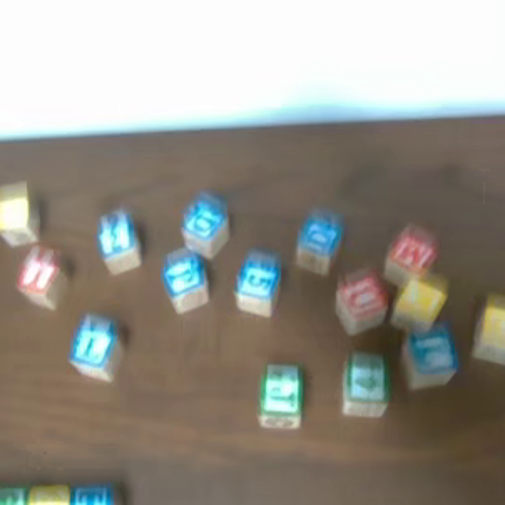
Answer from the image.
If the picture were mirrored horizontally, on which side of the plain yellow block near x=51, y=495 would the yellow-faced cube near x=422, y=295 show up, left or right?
Left
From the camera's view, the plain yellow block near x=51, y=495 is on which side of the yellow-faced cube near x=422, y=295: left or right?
Left
